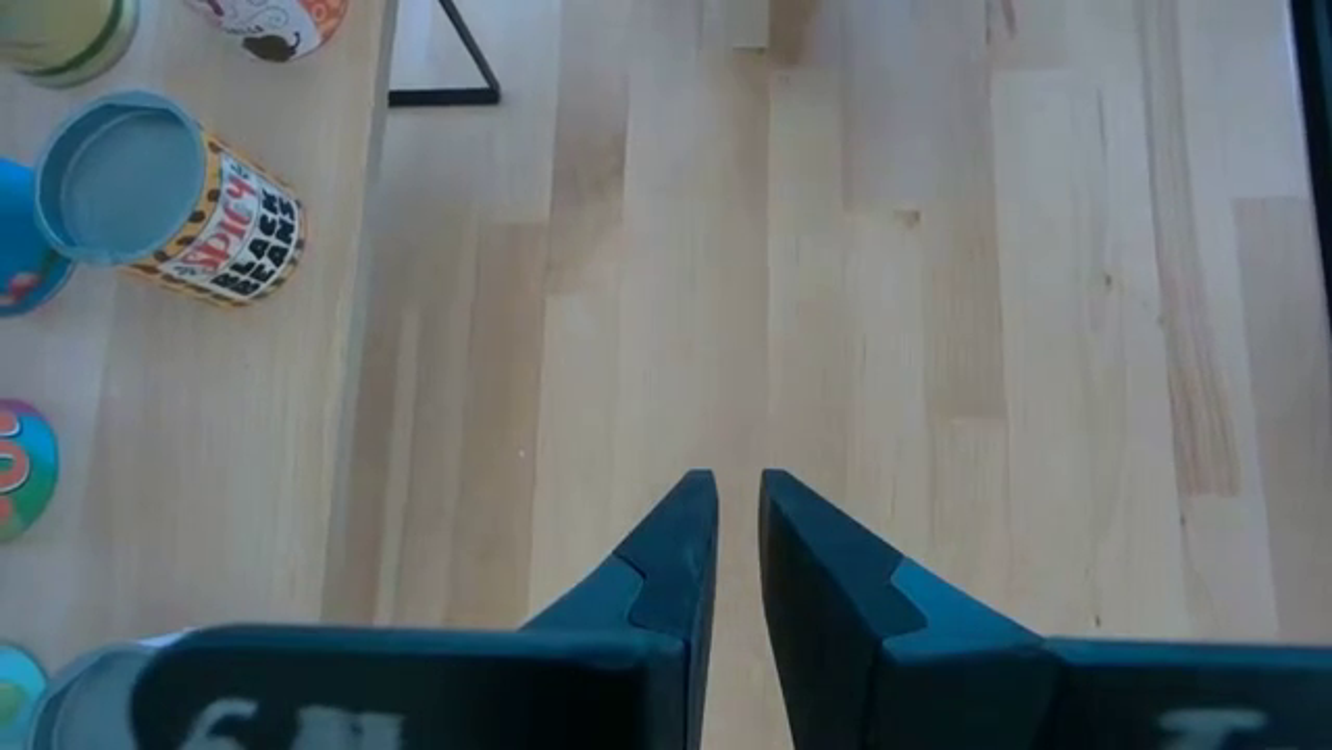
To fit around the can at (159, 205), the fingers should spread 59 mm.
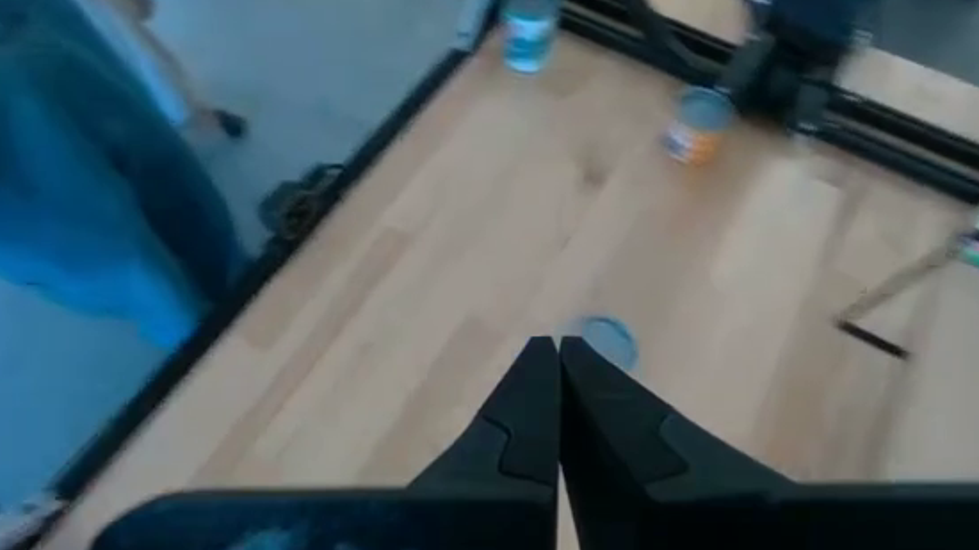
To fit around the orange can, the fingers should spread 52 mm.
